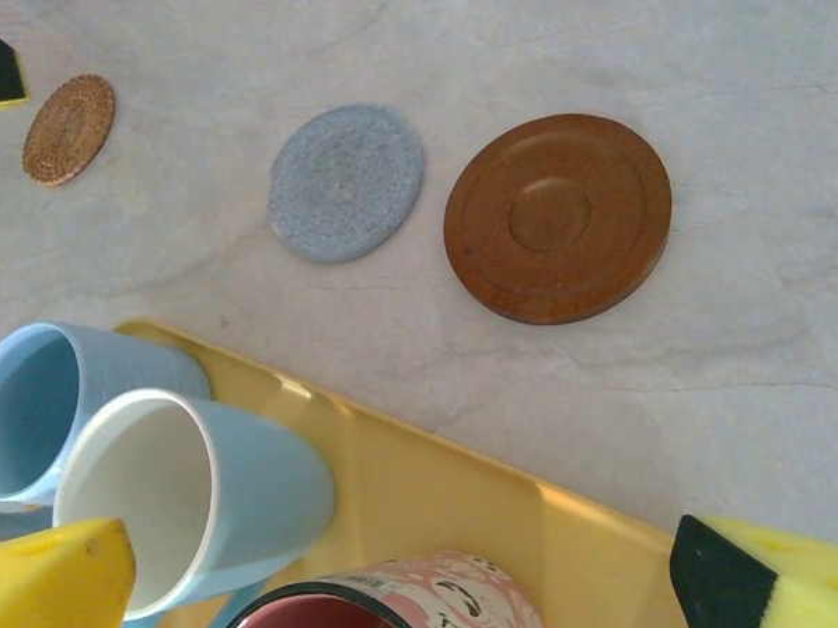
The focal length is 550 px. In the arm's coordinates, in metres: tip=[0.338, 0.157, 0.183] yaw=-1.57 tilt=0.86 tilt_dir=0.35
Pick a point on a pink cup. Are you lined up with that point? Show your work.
Pink cup: pixel (415, 617)
Where the gripper would land if lowered vertically: (542, 534)
Gap right in the picture ≈ -0.019 m
Gap up in the picture ≈ -0.020 m
Picture right, in the arm's axes = (cos(yaw), sin(yaw)) = (cos(-1.57), sin(-1.57)) = (0.001, -1.000)
Picture up, in the arm's axes = (-sin(yaw), cos(yaw)) = (1.000, 0.001)
Move = gap right × picture right + gap up × picture up = -0.019 × (0.001, -1.000) + (-0.020) × (1.000, 0.001) = (-0.020, 0.019) m
Target = tip + move = (0.338, 0.157) + (-0.020, 0.019) = (0.318, 0.176) m
Distance to move = √((-0.020)² + 0.019²) = 0.028 m
Lined up (within 0.02 m)? 0.028 ≥ 0.02, so no
